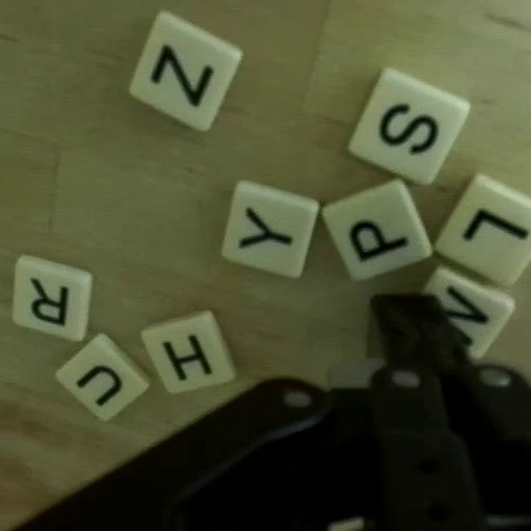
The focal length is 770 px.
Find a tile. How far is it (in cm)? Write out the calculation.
Location: (379, 235)
Edges: (337, 247), (417, 215)
Apparent size = √((417 − 337)² + (247 − 215)²) = 86 px
True size ≈ 1.9 cm
Depth = focal length × true size ÷ apparent size = 770 × 1.9 ÷ 86 = 17.0 cm
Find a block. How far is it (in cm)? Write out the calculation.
Location: (411, 120)
Edges: (365, 107), (452, 147)
Apparent size = √((452 − 365)² + (147 − 107)²) = 96 px
True size ≈ 1.9 cm
Depth = focal length × true size ÷ apparent size = 770 × 1.9 ÷ 96 = 15.2 cm
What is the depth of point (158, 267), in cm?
18.4
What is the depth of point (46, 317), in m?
0.192
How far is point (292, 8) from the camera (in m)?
0.153
